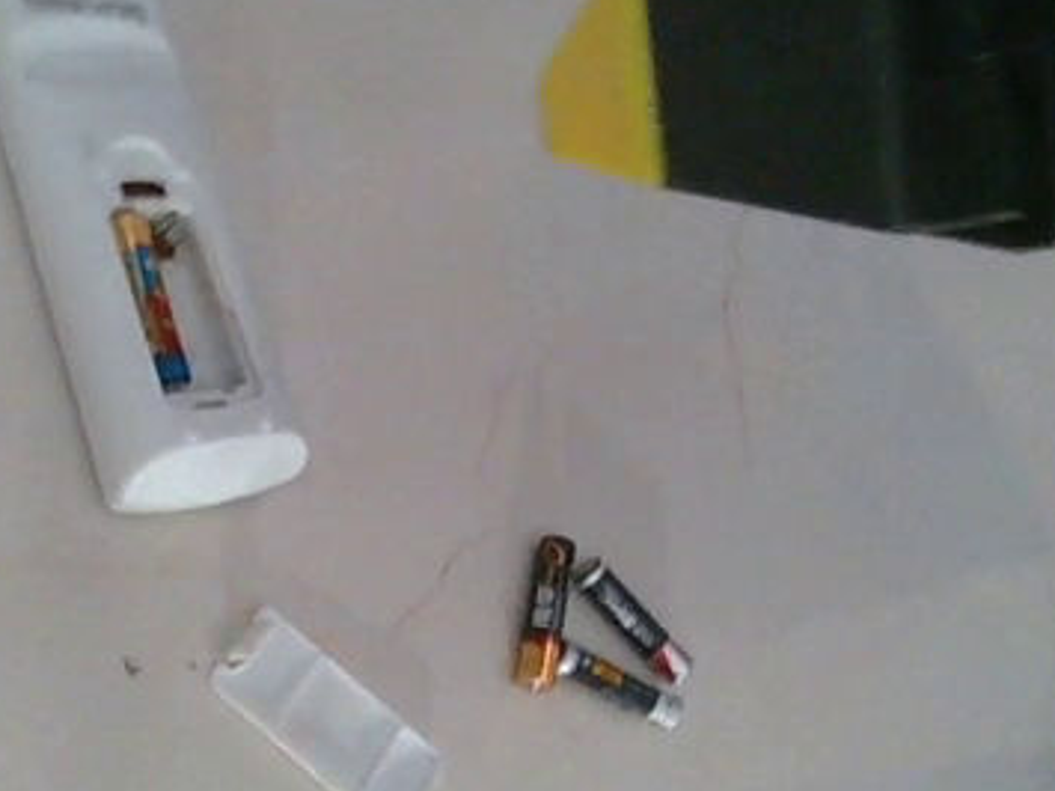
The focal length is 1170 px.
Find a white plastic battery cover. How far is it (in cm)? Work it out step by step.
Pixel: (328, 724)
Opposite edges: (298, 763), (365, 686)
Size in the image = √((365 − 298)² + (763 − 686)²) = 102 px
Actual size ≈ 2.4 cm
Distance from the camera = focal length × actual size / size in the image = 1170 × 2.4 / 102 = 27.5 cm
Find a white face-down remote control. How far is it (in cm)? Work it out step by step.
Pixel: (108, 159)
Opposite edges: (12, 183), (199, 122)
Size in the image = √((199 − 12)² + (183 − 122)²) = 197 px
Actual size ≈ 4.9 cm
Distance from the camera = focal length × actual size / size in the image = 1170 × 4.9 / 197 = 29.1 cm
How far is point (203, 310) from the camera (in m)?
0.276
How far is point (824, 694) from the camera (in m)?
0.369
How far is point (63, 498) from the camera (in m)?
0.259
